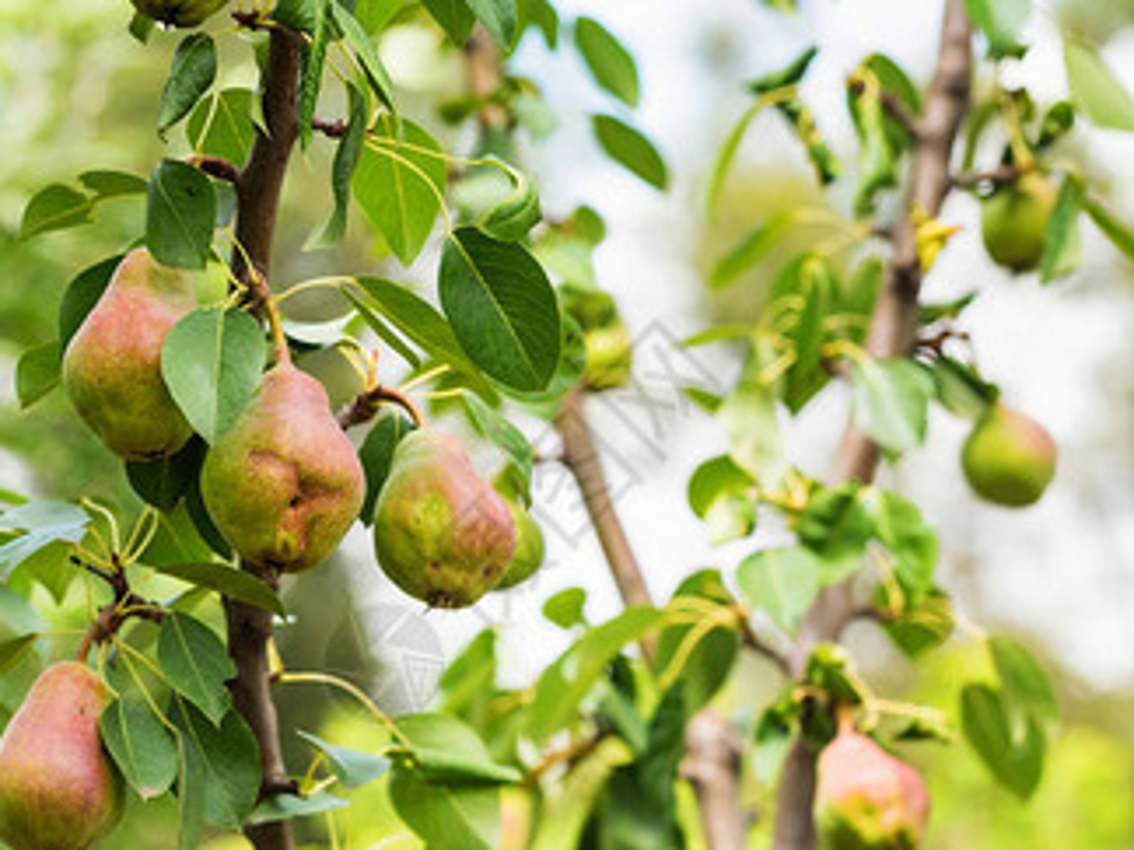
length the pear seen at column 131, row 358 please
0.08 m
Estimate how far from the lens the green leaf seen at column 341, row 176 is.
1.03 m
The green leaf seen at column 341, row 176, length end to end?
0.06 m
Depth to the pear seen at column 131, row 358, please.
1.03 m
